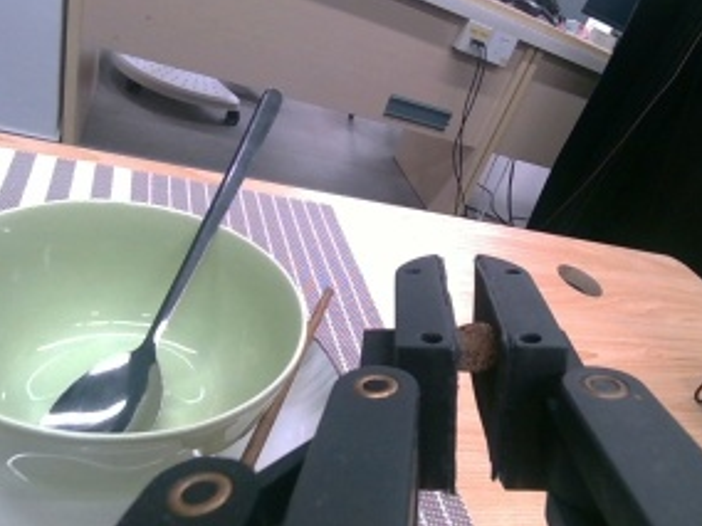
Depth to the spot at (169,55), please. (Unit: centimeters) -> 136.4 centimeters
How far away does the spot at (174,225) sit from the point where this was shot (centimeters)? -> 24.1 centimeters
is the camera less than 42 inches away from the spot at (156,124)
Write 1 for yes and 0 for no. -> 0
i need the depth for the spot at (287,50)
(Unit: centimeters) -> 140.8 centimeters
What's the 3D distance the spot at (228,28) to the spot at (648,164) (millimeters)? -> 1188 millimeters
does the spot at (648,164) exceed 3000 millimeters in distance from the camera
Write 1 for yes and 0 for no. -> 0
